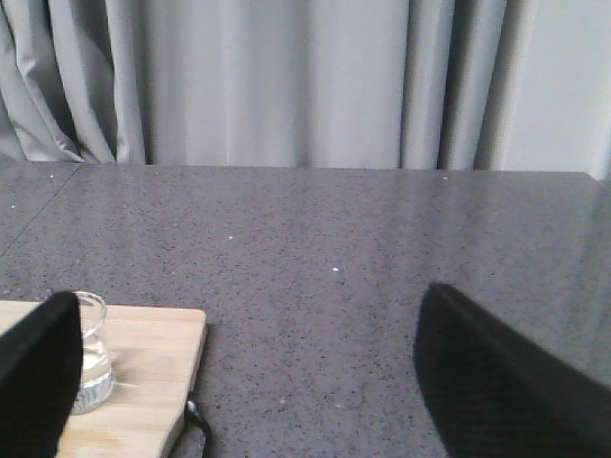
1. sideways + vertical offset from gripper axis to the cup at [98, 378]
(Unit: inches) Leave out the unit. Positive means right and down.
(-3.9, 6.8)
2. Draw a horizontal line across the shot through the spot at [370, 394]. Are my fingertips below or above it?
above
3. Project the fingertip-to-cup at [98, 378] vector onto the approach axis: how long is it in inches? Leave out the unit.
7.4
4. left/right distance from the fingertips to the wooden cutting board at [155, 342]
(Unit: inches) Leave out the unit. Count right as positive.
-2.8
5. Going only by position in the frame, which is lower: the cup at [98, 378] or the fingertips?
the cup at [98, 378]
